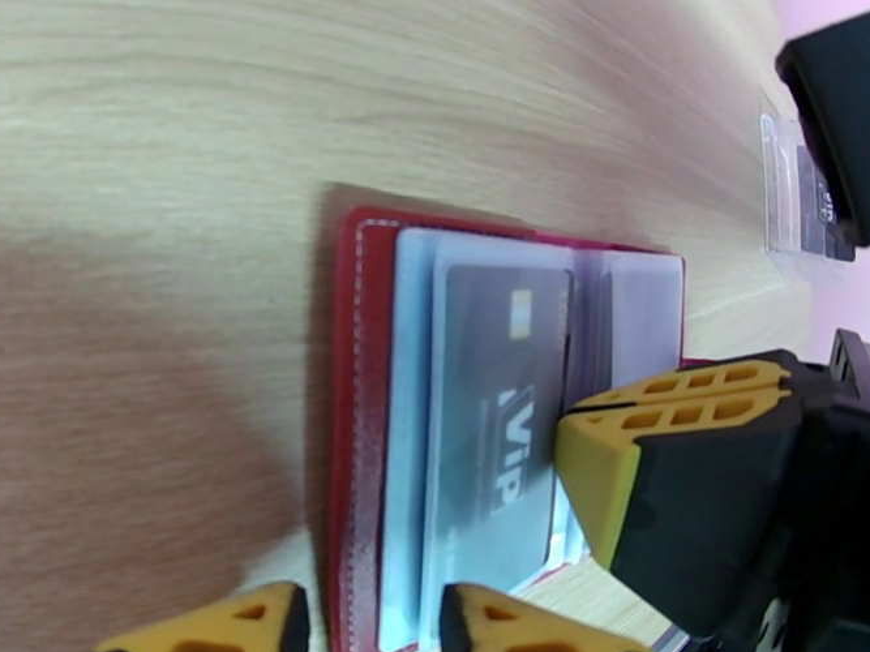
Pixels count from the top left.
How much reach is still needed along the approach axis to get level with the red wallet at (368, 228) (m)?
roughly 0.039 meters
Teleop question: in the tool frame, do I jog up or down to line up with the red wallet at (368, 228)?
up
